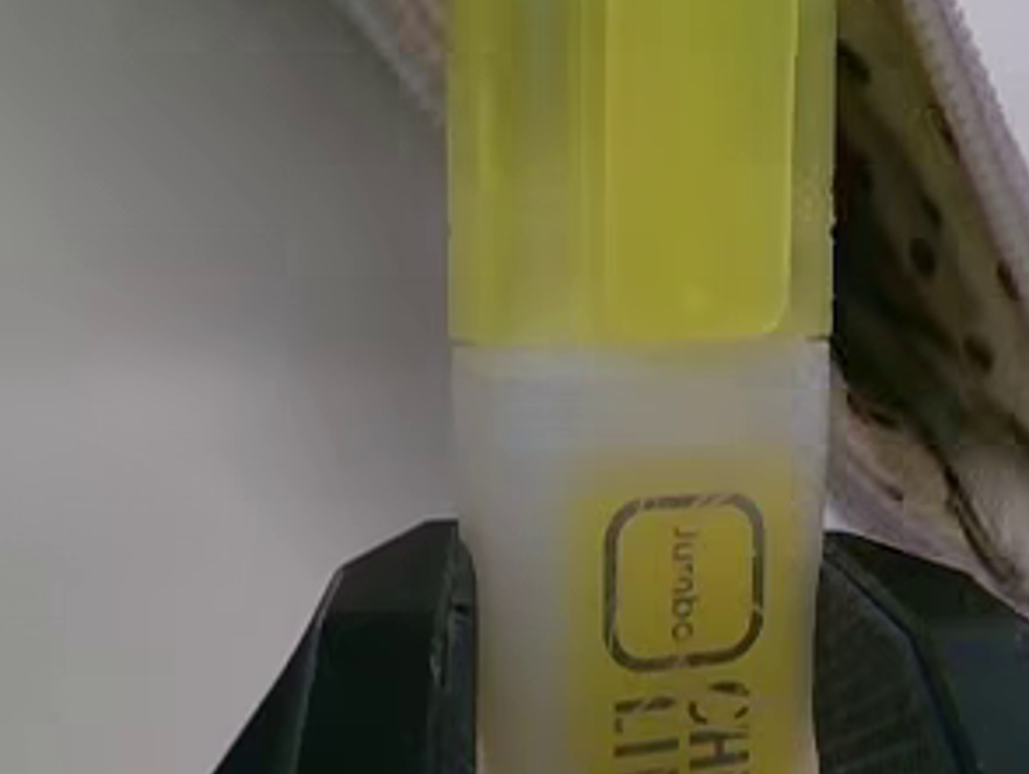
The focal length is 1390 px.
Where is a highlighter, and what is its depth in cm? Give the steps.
Location: (642, 306)
Edges: (460, 535), (820, 535)
Apparent span = 820 − 460 = 360 px
Physical span ≈ 2.4 cm
Distance from the camera = focal length × physical span / apparent span = 1390 × 2.4 / 360 = 9.3 cm
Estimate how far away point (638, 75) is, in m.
0.086
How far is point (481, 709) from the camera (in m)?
0.091
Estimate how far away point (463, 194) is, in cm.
9.0
